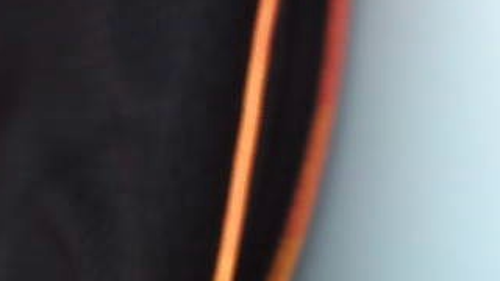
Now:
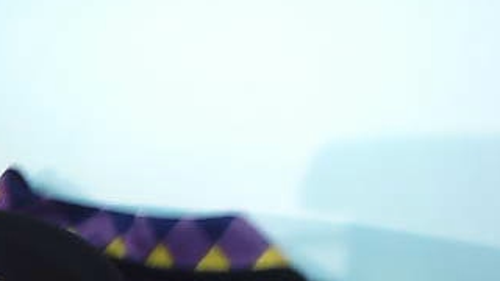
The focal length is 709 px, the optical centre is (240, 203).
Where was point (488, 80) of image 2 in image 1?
out of view
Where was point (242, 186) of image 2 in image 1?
out of view
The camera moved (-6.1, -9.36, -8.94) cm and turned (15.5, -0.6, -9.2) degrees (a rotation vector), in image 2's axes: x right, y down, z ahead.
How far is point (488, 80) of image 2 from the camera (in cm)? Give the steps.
Match in image 1: out of view, so can't triangulate
Depth by eye ≈ 23.9 cm
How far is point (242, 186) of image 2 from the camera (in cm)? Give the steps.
Match in image 1: out of view, so can't triangulate
Depth by eye ≈ 29.0 cm
